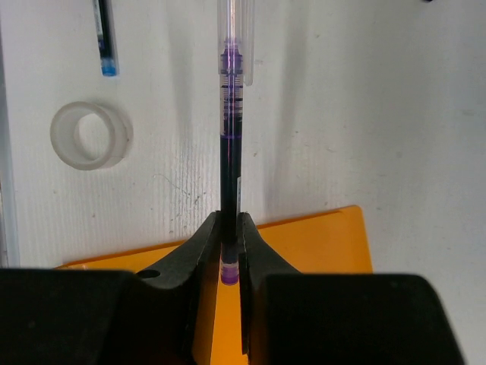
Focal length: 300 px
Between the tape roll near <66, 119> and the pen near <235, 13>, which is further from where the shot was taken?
The tape roll.
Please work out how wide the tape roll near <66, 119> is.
60mm wide.
